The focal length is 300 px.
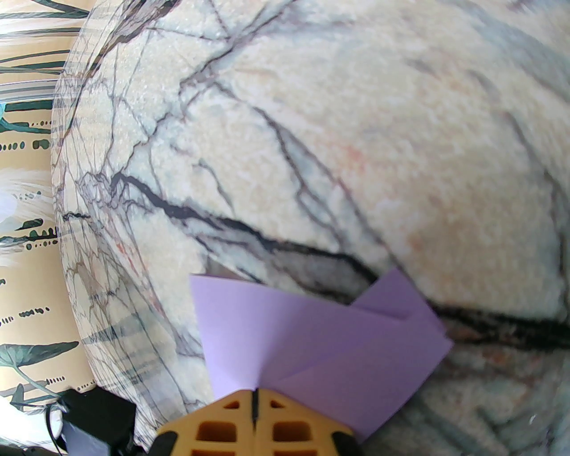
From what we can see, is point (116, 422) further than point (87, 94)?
No

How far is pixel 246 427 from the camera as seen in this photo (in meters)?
0.063

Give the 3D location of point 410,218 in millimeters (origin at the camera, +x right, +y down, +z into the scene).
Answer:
(29, -2, 52)

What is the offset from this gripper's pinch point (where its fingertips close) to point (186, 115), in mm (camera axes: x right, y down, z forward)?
(-28, -90, 9)

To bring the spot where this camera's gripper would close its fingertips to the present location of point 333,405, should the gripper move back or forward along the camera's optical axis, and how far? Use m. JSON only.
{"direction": "back", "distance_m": 0.020}

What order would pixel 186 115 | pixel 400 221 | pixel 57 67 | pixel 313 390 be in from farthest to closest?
pixel 57 67, pixel 186 115, pixel 313 390, pixel 400 221

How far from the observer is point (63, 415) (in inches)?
4.06

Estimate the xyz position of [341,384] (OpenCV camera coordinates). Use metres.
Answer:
(0.022, 0.040, 0.068)

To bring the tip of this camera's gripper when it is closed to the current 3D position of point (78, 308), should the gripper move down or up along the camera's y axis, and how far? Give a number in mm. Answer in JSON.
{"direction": "down", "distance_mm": 78}

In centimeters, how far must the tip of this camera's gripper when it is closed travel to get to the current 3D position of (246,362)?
0.9

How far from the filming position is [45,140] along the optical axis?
0.484 meters

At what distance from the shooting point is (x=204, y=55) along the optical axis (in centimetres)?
8.7

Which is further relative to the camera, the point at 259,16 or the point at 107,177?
the point at 107,177

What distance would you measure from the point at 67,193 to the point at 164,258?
10.87 inches

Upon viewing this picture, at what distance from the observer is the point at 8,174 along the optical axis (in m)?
0.433

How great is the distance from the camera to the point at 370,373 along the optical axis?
62 millimetres

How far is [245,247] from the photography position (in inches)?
3.41

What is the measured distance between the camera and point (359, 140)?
0.057m

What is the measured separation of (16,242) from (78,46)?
1.428ft

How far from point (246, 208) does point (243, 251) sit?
0.50 inches

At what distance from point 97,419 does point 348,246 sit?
0.148 metres

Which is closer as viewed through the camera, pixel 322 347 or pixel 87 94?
pixel 322 347

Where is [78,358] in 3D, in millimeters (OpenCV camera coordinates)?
(-436, 309, 574)

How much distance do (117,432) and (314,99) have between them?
0.536ft

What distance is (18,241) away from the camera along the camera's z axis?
464 mm

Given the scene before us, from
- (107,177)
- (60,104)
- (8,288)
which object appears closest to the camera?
(107,177)

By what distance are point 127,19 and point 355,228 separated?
0.598 feet
